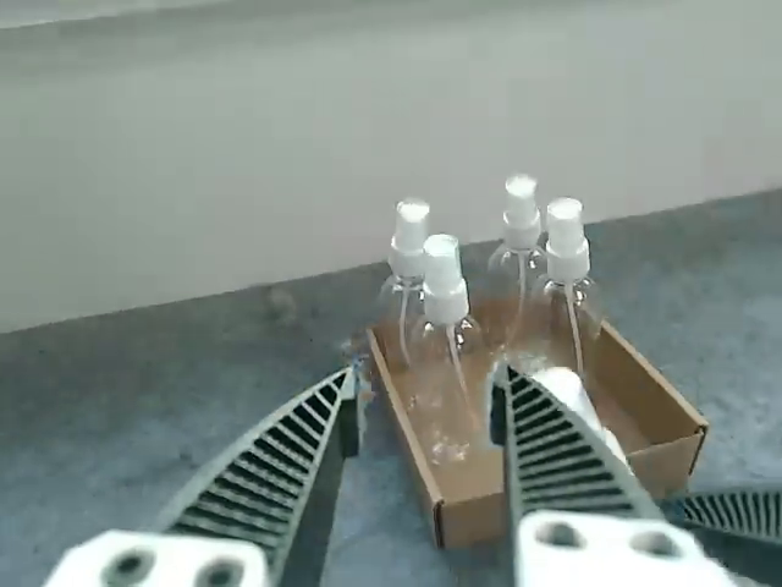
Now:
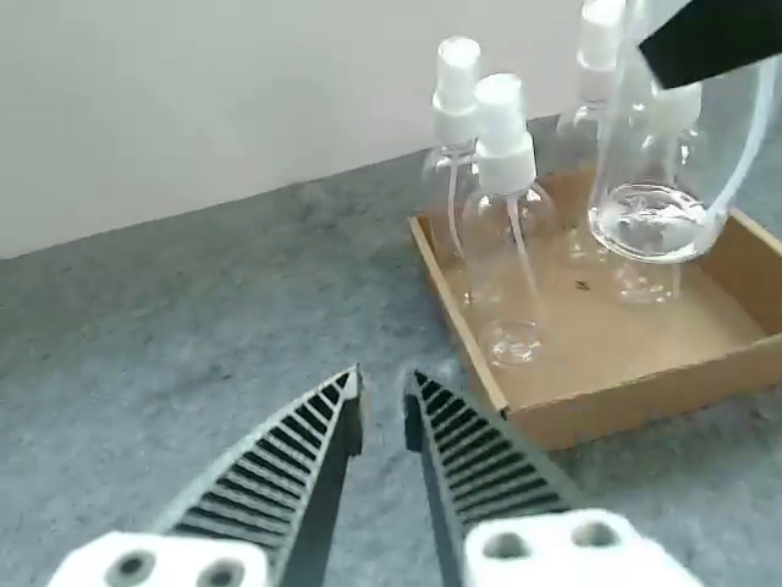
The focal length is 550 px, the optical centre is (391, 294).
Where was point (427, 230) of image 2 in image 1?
[380, 340]
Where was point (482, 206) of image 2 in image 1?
[426, 329]
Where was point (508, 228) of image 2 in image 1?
[447, 347]
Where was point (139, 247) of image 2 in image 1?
[114, 335]
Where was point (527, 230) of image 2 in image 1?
[461, 350]
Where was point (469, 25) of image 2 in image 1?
[424, 166]
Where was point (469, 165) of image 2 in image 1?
[418, 292]
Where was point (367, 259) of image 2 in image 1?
[326, 359]
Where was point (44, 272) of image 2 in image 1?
[18, 354]
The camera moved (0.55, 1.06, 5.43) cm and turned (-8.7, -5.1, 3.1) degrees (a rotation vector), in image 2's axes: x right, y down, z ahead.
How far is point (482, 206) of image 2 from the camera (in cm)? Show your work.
In image 1: (426, 329)
Lens distortion: small
Corrected for the turn = (426, 329) rotated by (8.7, 5.1, -3.1) degrees = (475, 242)
Disparity in y = 242 − 206 = 36 px
Pixels from centre = 242 − 294 = -52 px
Depth = (focal length × move down − pixels from centre × move ahead) / disparity = (550 × 1.06 − (-52) × 5.43) / 36 = (583 − (-282.36)) / 36 = 865.36 / 36 = 24.0 cm
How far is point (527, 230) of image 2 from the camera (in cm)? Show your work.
In image 1: (461, 350)
Lens distortion: small
Corrected for the turn = (461, 350) rotated by (8.7, 5.1, -3.1) degrees = (512, 261)
Disparity in y = 261 − 230 = 31 px
Pixels from centre = 261 − 294 = -33 px
Depth = (focal length × move down − pixels from centre × move ahead) / disparity = (550 × 1.06 − (-33) × 5.43) / 31 = (583 − (-179.19)) / 31 = 762.19 / 31 = 24.6 cm
